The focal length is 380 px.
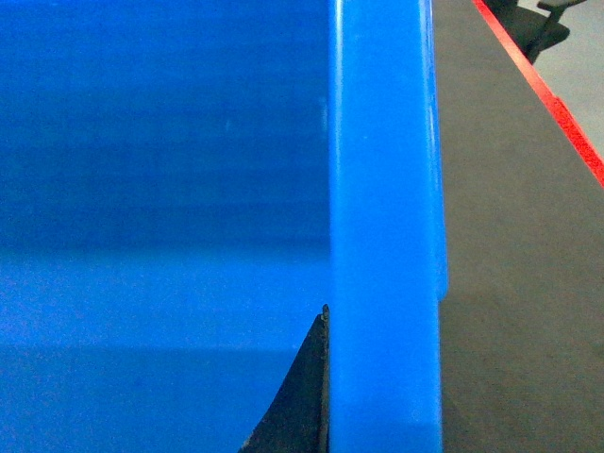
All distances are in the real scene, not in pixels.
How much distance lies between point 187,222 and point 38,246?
0.314ft

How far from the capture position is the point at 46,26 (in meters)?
0.221

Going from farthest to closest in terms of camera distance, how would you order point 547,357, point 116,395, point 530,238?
point 530,238 → point 547,357 → point 116,395

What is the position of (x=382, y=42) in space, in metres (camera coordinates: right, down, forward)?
(0.013, -0.034, 0.067)

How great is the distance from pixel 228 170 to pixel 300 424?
7.40 inches

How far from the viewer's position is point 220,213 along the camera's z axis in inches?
8.77

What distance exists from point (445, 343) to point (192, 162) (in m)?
0.295

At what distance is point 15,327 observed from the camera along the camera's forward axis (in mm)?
221

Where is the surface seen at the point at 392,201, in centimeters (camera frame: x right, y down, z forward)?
(1.3, -0.5, 6.1)

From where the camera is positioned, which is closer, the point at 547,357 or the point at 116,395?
the point at 116,395

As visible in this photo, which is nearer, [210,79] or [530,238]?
[210,79]

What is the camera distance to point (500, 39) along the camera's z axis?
2.563 ft

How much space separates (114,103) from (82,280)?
11.3 centimetres

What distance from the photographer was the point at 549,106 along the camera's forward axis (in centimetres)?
64.6

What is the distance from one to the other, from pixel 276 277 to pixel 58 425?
0.147 m

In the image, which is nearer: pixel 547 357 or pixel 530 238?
pixel 547 357

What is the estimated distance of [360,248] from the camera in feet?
0.200

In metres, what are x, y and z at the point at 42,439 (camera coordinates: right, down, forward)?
(-0.149, 0.115, 0.211)

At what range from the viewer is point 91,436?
20.6 centimetres

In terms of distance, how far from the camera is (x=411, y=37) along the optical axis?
0.067 meters

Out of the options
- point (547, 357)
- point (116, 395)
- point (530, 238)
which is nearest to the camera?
point (116, 395)

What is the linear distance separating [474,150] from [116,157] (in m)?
0.511

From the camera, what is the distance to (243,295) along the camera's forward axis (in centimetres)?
21.0
